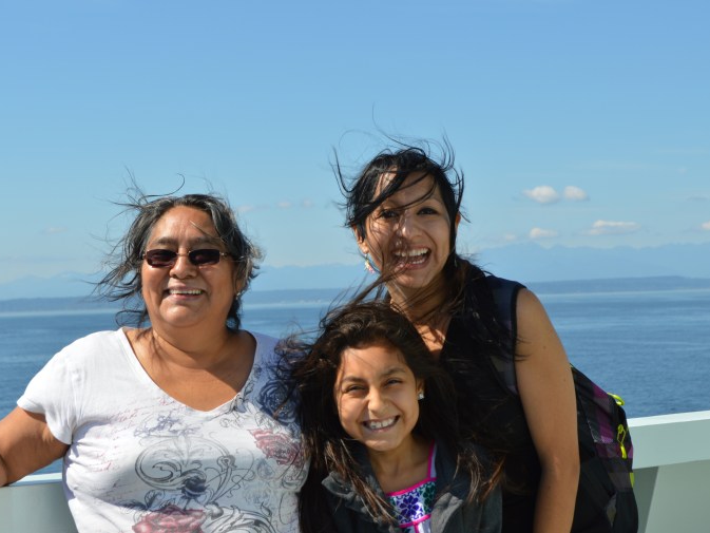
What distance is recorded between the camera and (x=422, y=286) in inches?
107

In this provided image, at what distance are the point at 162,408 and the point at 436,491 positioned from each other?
0.80 m

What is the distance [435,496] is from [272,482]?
1.51 ft

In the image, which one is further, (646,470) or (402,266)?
(646,470)

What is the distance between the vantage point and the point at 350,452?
8.72ft

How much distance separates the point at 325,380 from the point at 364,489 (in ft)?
1.08

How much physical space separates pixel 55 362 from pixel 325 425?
79 centimetres

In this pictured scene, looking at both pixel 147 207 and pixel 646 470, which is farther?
pixel 646 470

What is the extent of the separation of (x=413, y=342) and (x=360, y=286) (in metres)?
0.33

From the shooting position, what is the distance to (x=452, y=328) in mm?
2696

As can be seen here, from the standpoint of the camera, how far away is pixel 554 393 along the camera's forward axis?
2.53 metres

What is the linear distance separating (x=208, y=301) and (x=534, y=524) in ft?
3.74

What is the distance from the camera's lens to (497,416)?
103 inches

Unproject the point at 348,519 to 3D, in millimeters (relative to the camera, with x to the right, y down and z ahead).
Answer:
(-18, 712, 2579)

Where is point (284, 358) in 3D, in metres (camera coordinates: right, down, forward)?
(-0.21, 0.28, 2.76)

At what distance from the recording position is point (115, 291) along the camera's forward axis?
2.89 m

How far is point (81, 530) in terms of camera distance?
2.57 meters

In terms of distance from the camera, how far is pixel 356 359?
2.63 metres

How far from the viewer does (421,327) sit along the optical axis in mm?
2791

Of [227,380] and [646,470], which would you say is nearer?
[227,380]

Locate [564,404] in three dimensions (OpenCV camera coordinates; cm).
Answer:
(58, 38, 254)
